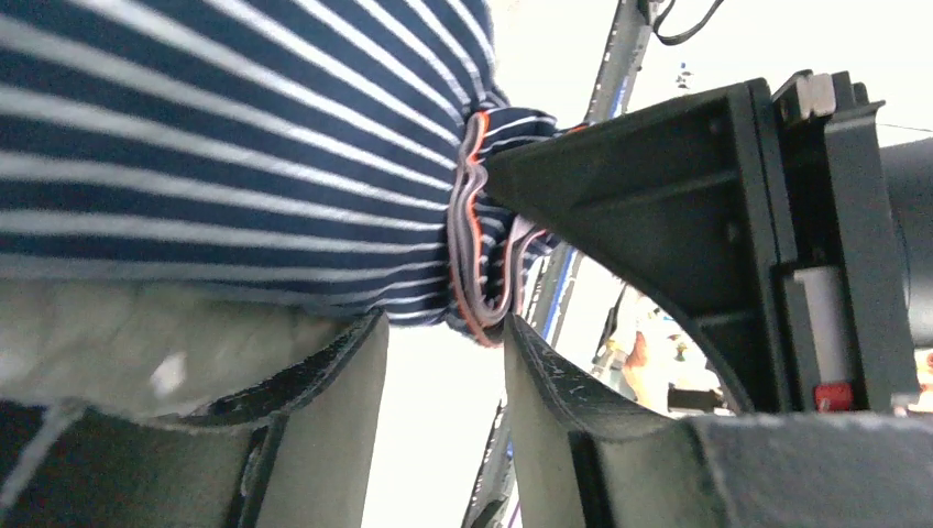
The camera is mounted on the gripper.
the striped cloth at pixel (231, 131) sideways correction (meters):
0.035 left
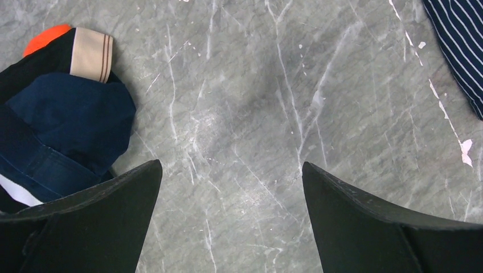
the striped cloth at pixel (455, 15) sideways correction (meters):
0.221 right
